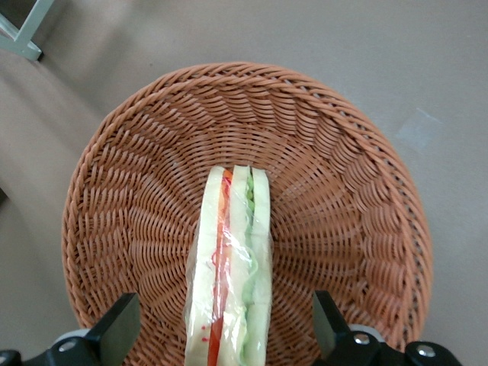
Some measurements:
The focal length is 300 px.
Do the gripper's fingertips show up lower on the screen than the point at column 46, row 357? no
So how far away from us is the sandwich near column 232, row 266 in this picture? 18.7 cm
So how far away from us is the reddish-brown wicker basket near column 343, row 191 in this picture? 24.6 cm
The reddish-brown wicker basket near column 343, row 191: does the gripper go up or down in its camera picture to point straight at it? up
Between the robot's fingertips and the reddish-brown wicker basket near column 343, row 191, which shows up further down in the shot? the robot's fingertips
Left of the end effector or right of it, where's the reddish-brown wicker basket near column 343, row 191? right
